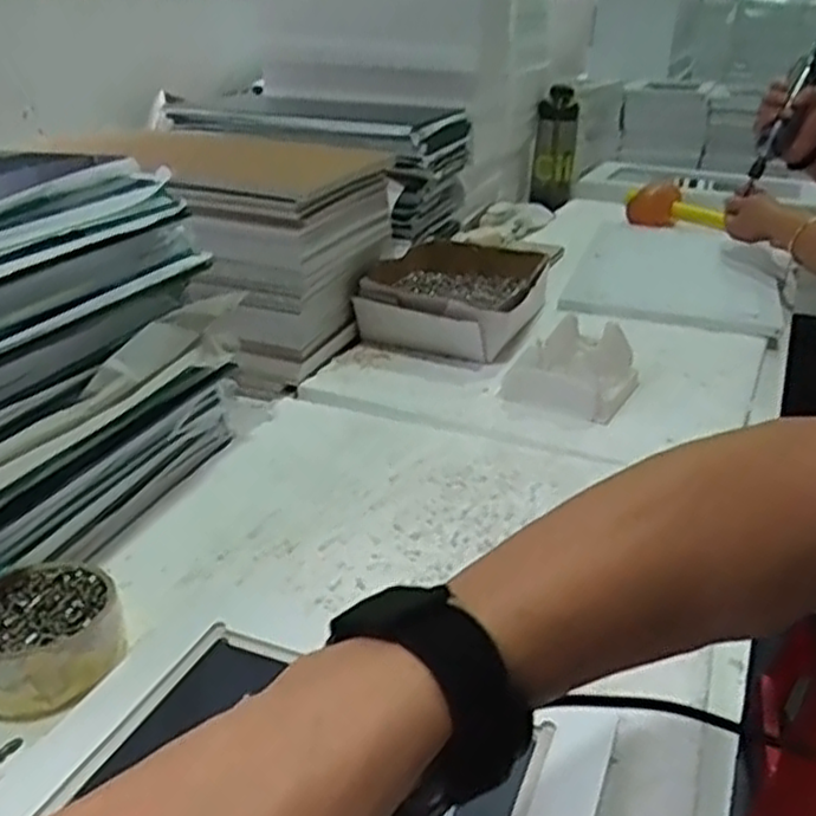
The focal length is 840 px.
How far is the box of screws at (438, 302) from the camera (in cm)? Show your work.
Opposite edges: (359, 281), (543, 305)
Real size ≈ 21.4 cm
Size in pixels = √((543 - 359)² + (305 - 281)²) = 186 px
Distance = focal length × real size / size in pixels = 840 × 21.4 / 186 = 96.6 cm
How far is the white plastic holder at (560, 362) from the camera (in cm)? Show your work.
Opposite edges: (514, 362), (634, 391)
Real size ≈ 11.8 cm
Size in pixels = √((634 - 514)² + (391 - 362)²) = 123 px
Distance = focal length × real size / size in pixels = 840 × 11.8 / 123 = 80.6 cm
